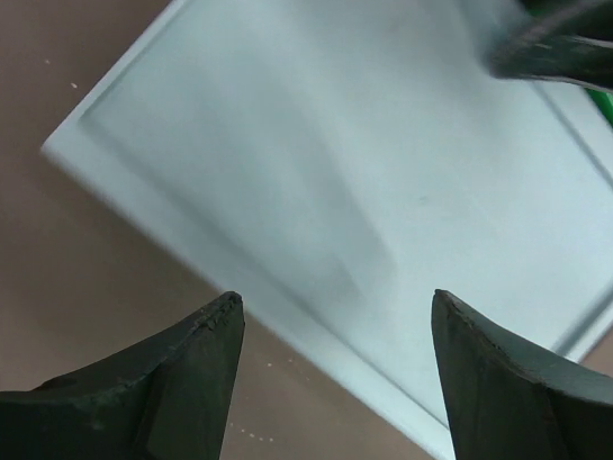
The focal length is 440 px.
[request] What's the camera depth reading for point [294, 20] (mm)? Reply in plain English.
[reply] 173 millimeters, roughly.
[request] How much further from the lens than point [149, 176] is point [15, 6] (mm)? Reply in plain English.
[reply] Point [15, 6] sits 34 millimeters further back.
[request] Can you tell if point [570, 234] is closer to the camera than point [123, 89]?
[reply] No
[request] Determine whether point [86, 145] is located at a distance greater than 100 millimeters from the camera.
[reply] Yes
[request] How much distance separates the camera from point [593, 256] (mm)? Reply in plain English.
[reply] It's about 201 millimeters away.
